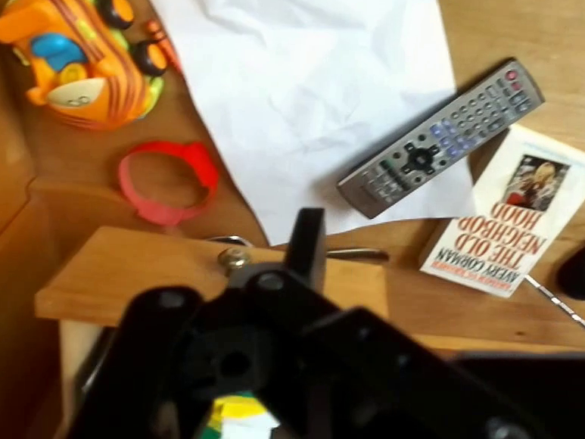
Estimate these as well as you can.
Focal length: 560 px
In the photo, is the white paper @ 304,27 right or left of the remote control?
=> left
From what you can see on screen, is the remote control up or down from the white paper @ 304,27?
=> down
